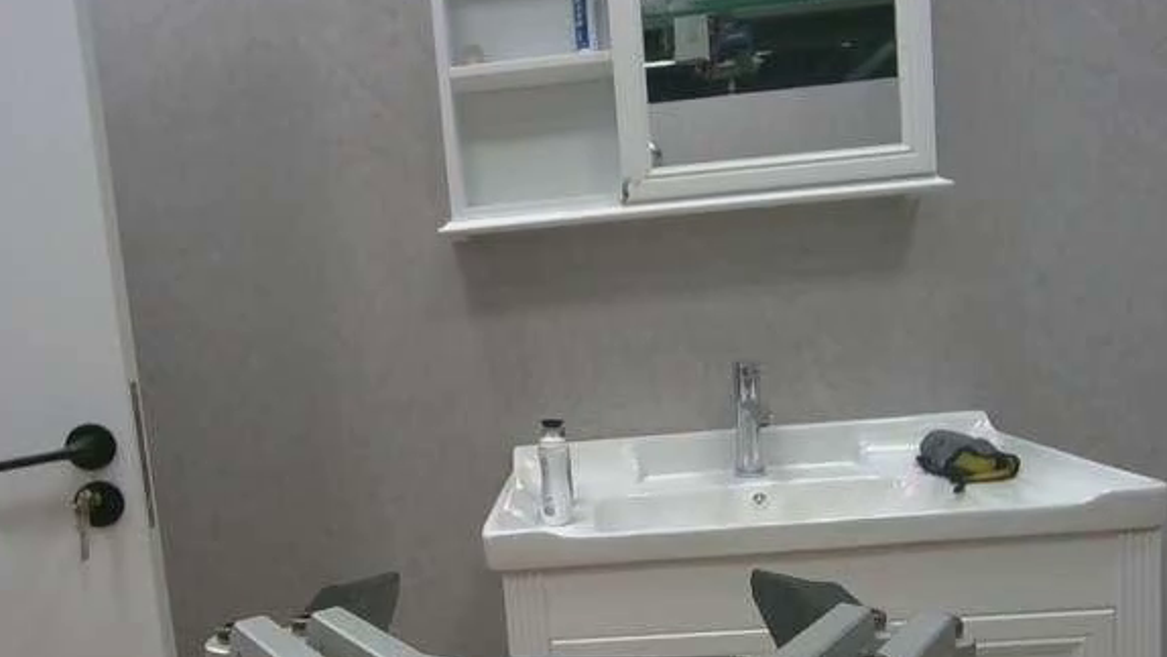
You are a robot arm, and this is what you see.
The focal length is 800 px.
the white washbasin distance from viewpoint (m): 1.25
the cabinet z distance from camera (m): 1.35
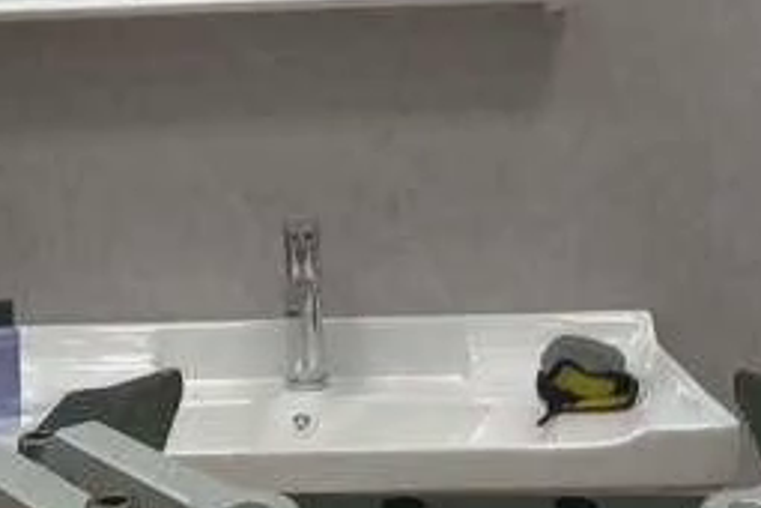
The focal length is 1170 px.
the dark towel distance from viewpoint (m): 1.19
